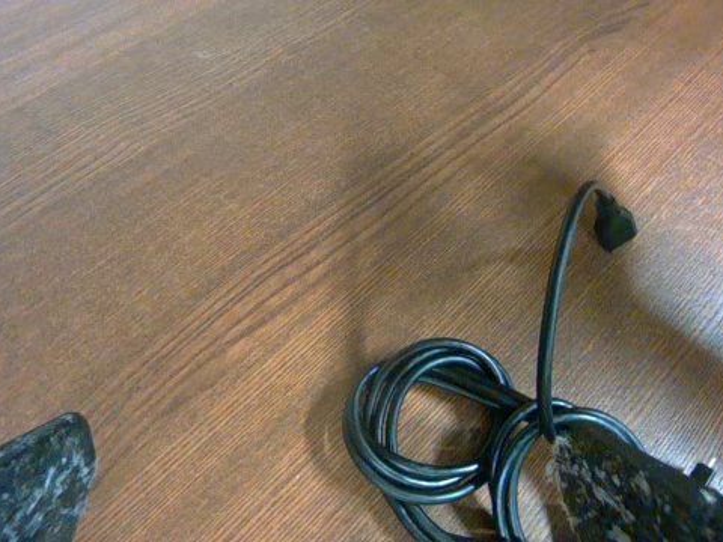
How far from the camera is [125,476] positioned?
230 mm

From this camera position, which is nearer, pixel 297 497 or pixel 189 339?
pixel 297 497

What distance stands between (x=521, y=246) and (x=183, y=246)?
212 millimetres

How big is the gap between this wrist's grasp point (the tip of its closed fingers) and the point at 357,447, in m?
0.135

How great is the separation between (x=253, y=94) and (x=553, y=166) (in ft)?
0.744

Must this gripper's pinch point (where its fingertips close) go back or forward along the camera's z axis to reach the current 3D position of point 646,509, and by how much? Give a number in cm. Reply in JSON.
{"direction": "back", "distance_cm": 2.0}

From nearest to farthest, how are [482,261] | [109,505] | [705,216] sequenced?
1. [109,505]
2. [482,261]
3. [705,216]

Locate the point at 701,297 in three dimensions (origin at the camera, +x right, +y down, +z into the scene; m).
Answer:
(0.202, 0.016, 0.300)

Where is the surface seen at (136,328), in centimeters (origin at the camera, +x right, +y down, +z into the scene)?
(-12.7, 3.3, 27.0)

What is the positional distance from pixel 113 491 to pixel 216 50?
335mm

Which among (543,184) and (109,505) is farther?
(543,184)

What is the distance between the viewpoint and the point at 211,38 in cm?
40.6

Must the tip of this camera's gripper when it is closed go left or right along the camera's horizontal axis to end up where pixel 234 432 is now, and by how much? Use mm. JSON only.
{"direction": "left", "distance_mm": 59}

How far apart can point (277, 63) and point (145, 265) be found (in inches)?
8.00

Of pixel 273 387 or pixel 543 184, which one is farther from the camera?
pixel 543 184

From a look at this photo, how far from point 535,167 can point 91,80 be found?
344 millimetres

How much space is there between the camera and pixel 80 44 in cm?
39.5

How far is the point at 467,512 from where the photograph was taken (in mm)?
232

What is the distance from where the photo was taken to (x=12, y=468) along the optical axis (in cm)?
6.8

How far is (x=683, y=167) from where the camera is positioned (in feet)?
1.160

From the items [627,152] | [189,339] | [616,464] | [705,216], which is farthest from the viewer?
[627,152]

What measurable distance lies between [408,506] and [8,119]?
381 mm

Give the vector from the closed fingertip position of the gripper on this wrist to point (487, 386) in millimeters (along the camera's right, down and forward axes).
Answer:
(68, 23, 151)

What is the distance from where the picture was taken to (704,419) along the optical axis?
0.262m

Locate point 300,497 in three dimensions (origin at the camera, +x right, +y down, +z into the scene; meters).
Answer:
(-0.029, 0.108, 0.231)

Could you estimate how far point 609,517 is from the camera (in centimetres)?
8.5

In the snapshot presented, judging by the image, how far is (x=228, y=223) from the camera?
30.9 cm
